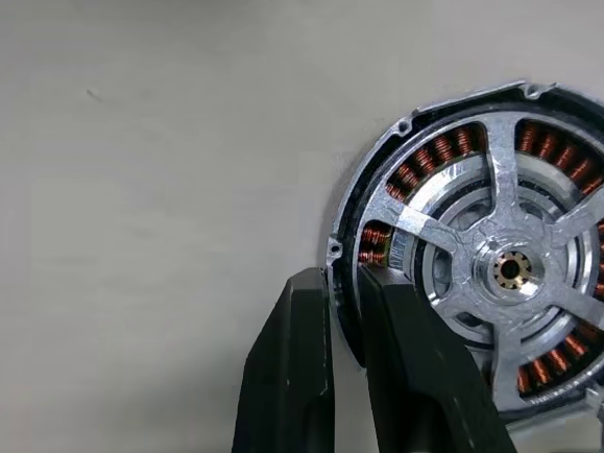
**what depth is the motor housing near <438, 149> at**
0.118 meters

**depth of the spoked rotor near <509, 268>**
0.114 meters

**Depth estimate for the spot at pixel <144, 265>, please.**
0.117 meters

